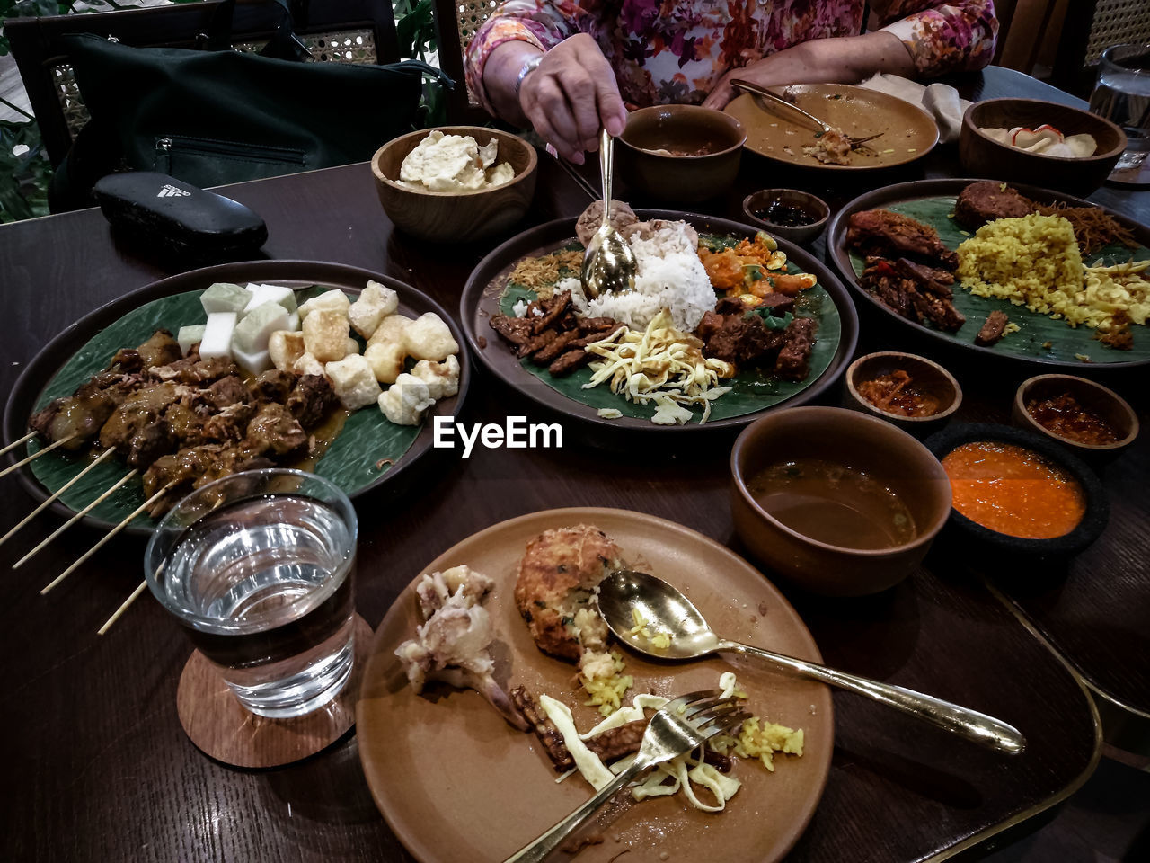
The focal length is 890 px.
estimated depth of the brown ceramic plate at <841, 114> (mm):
827
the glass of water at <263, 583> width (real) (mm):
83
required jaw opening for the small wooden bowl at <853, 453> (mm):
108
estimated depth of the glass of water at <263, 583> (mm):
408
